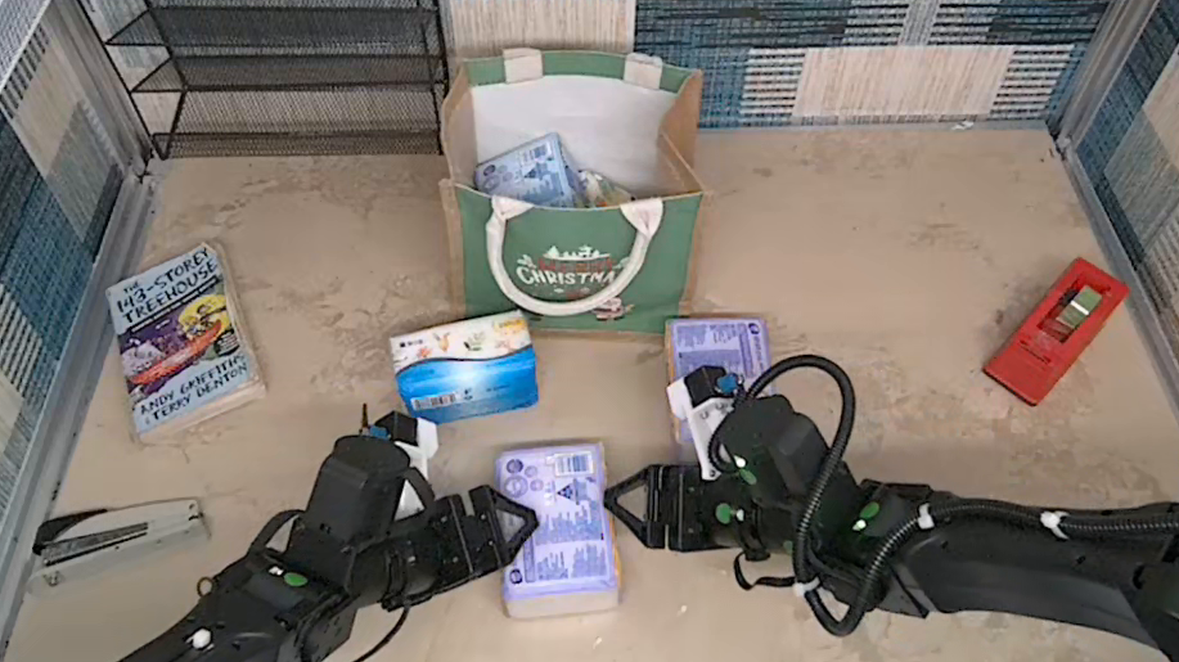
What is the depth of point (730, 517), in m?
0.75
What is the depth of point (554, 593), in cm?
82.1
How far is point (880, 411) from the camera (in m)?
0.98
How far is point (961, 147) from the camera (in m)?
1.22
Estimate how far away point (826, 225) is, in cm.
114.6
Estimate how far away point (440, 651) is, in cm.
84.6
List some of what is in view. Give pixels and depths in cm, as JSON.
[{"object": "black wire mesh shelf", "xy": [239, 1], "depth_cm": 111.7}, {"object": "black stapler", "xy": [130, 539], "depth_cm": 88.3}, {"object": "colourful paperback book", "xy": [187, 355], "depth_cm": 100.7}, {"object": "red tape dispenser", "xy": [1071, 313], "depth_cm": 97.9}, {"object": "green burlap Christmas canvas bag", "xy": [572, 188], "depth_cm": 100.2}]
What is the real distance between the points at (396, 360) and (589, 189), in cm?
28.0
